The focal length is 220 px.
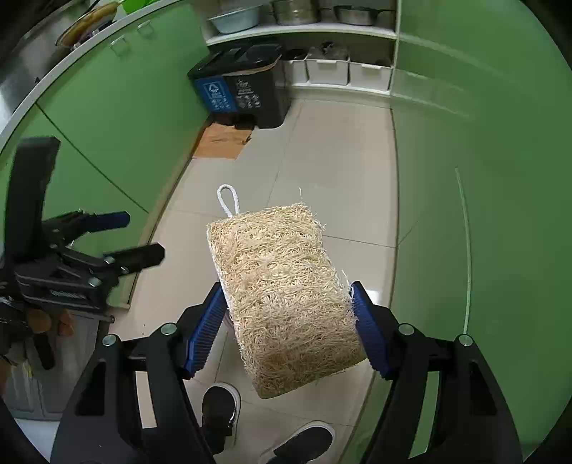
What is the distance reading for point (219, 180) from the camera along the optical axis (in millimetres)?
885

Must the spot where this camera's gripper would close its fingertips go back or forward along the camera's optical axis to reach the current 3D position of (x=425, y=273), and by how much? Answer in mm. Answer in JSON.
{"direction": "forward", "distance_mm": 226}

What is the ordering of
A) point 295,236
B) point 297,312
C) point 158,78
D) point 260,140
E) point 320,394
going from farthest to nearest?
1. point 260,140
2. point 158,78
3. point 320,394
4. point 295,236
5. point 297,312

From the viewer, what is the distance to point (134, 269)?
126mm

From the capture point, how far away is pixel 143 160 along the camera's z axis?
68.9 cm

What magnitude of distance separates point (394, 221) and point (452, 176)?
0.42m

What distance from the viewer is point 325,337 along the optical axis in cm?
8.7

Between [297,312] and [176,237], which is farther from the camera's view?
[176,237]

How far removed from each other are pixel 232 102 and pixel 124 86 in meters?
0.50

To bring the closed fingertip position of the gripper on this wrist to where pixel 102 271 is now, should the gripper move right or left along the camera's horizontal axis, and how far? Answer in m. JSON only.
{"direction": "left", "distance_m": 0.113}

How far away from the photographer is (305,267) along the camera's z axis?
105 millimetres

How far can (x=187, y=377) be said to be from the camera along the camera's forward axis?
0.06m

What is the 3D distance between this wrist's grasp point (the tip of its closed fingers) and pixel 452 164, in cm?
34.8

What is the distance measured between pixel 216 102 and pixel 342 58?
66.7 cm

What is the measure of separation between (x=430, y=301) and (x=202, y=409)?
70.1 cm

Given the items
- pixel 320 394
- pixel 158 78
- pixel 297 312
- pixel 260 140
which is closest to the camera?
pixel 297 312

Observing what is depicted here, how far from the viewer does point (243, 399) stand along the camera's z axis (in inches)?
20.70

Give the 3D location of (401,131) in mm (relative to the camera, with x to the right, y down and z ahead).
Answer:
(429, -372, 674)

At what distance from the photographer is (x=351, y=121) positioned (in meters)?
0.91

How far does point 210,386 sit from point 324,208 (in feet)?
2.36

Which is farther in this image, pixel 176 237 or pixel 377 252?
pixel 176 237

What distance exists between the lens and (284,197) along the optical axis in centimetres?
79.4

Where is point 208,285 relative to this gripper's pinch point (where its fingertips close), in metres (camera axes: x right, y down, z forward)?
(-0.265, 0.149, 0.574)

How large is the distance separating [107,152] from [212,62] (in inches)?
23.60

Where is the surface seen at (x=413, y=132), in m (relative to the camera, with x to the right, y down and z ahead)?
(0.372, -0.290, 0.517)

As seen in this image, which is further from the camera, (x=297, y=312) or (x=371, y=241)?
(x=371, y=241)

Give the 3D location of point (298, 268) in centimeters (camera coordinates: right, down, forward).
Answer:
(0.6, 1.8, 10.4)
